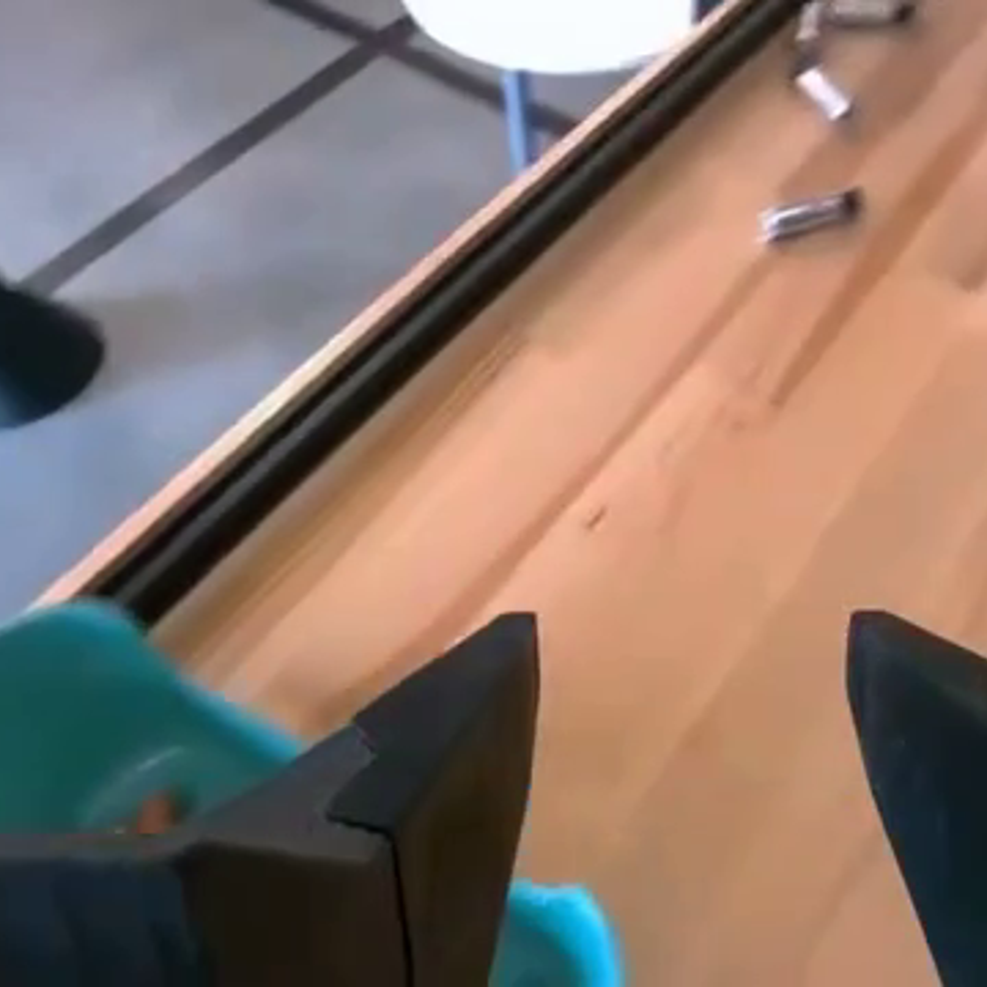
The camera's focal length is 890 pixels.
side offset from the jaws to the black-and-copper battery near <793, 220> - right by 7 cm
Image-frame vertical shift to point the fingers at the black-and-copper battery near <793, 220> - up
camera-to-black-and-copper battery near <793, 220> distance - 43 cm
